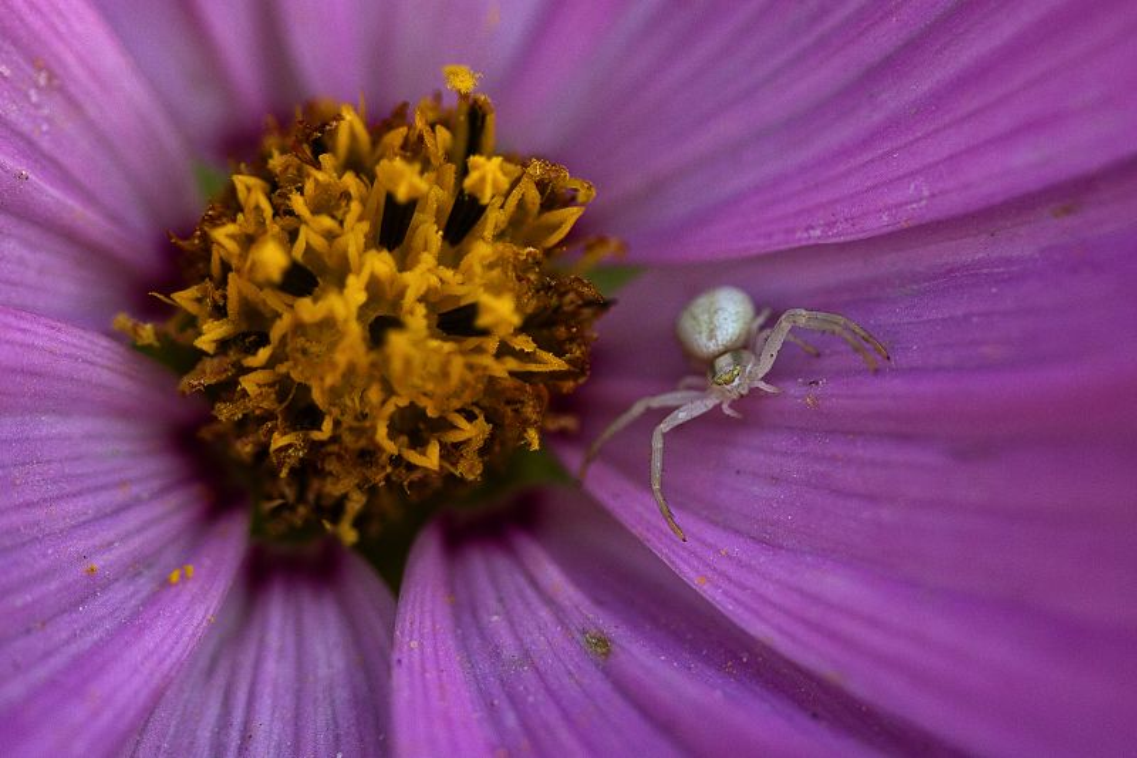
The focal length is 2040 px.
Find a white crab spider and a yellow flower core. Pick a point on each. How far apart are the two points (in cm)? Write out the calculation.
White crab spider: at (728, 367), depth ≈ 6.2 cm
Yellow flower core: at (380, 307), depth ≈ 6.1 cm
Gap in the image plane ≈ 1.1 cm
Depth gap = 6.2 − 6.1 = 0.1 cm
Total distance = √(gap in the image plane² + depth gap²) = √(1.1² + 0.1²) = 1.1 cm
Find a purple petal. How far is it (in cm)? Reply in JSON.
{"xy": [286, 664], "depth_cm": 5.9}
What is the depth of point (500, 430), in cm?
6.3
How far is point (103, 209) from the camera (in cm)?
6.2
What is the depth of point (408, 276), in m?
0.061
